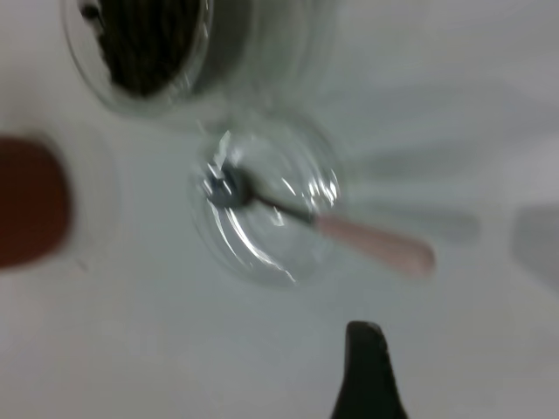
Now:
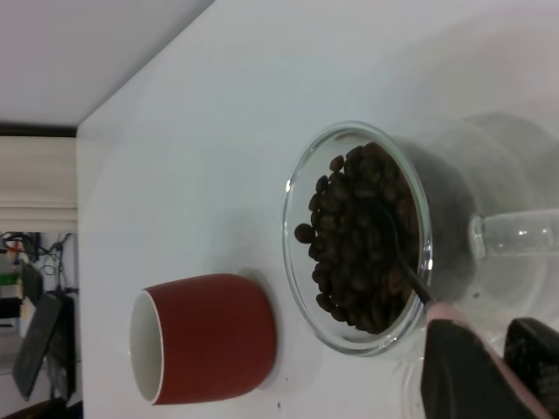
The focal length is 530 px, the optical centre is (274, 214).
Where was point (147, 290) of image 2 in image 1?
out of view
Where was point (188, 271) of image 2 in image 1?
out of view
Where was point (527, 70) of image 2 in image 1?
out of view
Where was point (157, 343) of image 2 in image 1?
out of view
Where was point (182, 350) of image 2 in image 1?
out of view
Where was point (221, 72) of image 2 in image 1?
out of view
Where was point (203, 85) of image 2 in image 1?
out of view
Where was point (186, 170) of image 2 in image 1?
out of view
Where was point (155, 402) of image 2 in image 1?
out of view
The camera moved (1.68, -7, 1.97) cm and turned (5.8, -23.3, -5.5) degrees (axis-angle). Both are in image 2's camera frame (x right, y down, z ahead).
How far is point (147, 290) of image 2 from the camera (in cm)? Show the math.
In image 1: out of view, so can't triangulate
Depth by eye: about 36.9 cm
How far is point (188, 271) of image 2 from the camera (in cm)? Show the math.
In image 1: out of view, so can't triangulate
Depth by eye: about 53.9 cm
